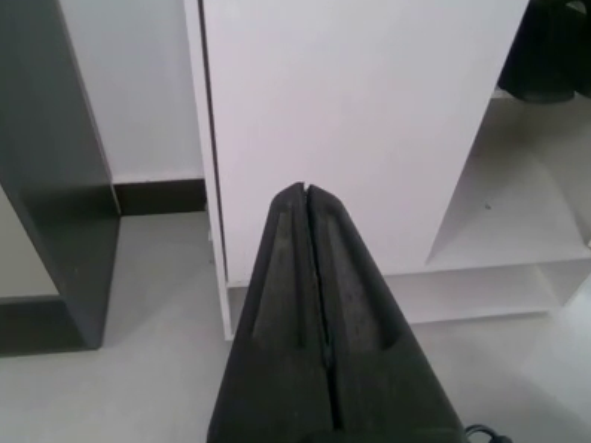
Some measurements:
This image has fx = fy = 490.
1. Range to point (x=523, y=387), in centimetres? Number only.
64.1
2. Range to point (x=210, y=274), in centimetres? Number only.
71.4
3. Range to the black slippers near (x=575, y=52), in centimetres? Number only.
50.6
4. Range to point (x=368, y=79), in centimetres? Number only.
38.1
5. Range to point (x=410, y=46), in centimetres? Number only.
36.7
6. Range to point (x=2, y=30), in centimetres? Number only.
40.1
